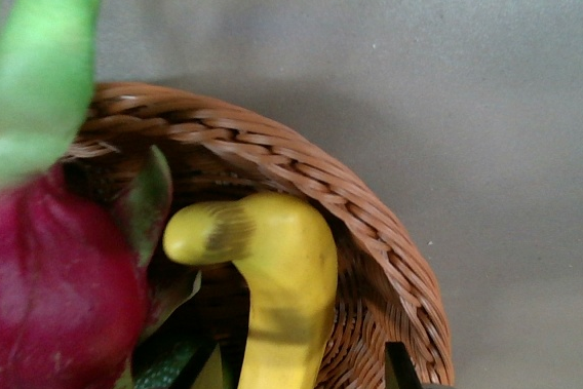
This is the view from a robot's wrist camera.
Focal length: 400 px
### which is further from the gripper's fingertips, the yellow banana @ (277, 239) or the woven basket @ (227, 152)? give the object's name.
the woven basket

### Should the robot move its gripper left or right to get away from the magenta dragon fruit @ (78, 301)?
right

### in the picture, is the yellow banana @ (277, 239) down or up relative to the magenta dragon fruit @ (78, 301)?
up

